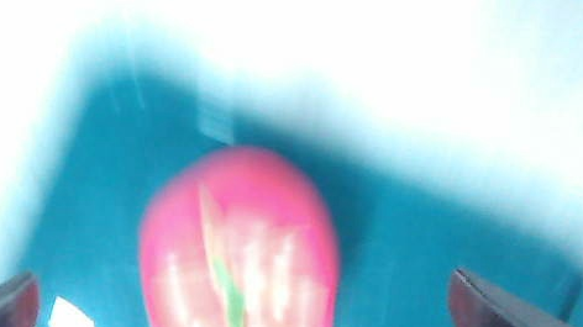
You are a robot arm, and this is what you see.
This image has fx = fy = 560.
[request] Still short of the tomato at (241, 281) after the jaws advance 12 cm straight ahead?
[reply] no
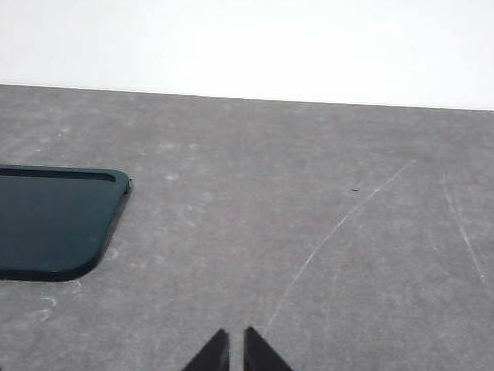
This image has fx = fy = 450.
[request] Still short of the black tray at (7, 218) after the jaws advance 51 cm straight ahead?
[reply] no
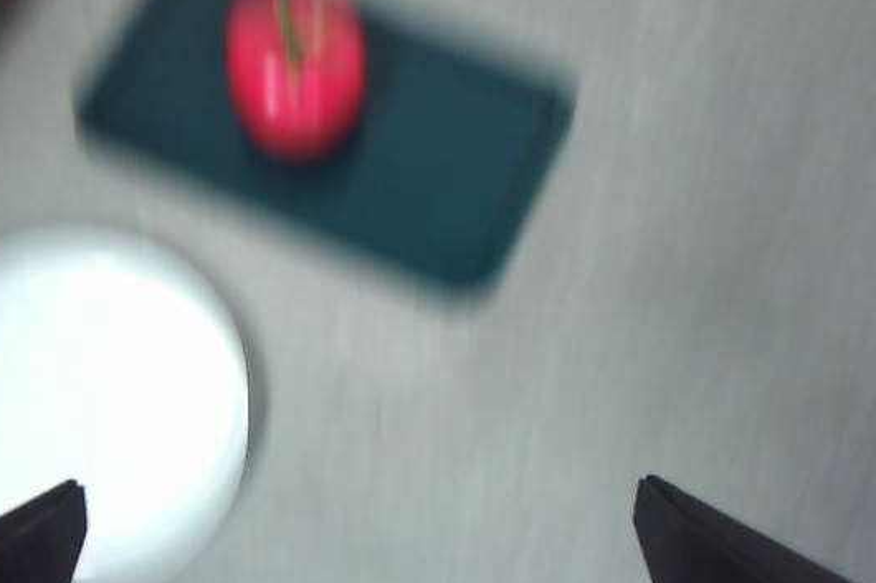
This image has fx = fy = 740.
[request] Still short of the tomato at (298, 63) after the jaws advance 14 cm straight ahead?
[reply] yes
